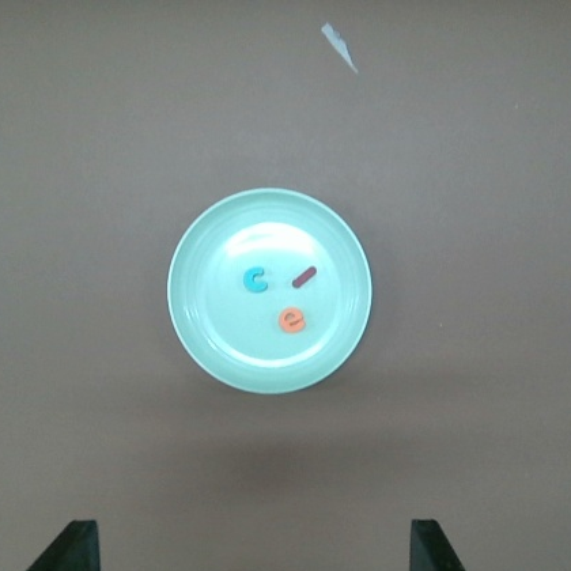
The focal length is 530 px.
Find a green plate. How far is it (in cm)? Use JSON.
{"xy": [245, 340], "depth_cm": 53.4}
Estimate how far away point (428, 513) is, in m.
0.56
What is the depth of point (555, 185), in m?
0.52
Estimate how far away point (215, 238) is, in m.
0.52
